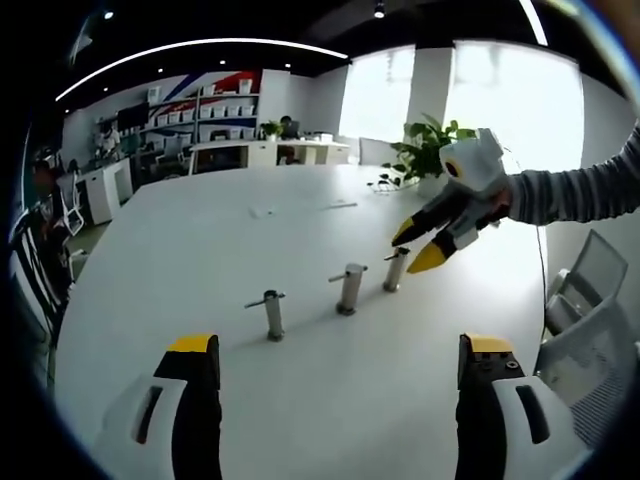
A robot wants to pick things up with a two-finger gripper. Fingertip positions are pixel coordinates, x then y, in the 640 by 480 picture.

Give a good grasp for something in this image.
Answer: [[257, 332], [285, 304]]

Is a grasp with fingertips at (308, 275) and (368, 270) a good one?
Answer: No

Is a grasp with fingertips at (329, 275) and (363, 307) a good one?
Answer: Yes

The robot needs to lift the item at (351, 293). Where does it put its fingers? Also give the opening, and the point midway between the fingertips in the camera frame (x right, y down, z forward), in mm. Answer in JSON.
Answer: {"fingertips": [[316, 287], [373, 287]], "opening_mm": 68, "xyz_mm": [13, 50, 245]}

